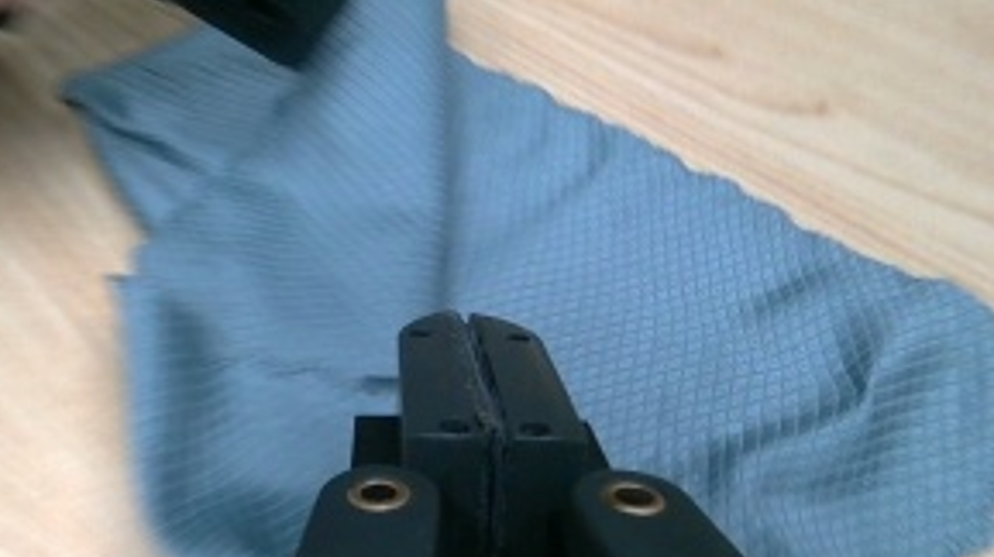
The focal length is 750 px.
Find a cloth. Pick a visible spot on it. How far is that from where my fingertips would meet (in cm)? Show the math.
Where the fingertips would meet: pixel (460, 397), depth ≈ 11.2 cm
Cloth: pixel (706, 318), depth ≈ 16.5 cm
Ahead = object depth - fingertip depth = 16.5 - 11.2 = 5.3 cm
Right of the fingertips ≈ 5.9 cm
Down from the fingertips ≈ -1.4 cm
Total distance = sqrt(ahead^2 + right^2 + down^2) = sqrt(5.3^2 + 5.9^2 + (-1.4)^2) = 8.1 cm
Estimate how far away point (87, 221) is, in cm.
18.4
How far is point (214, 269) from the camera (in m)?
0.170
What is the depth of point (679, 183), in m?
0.186
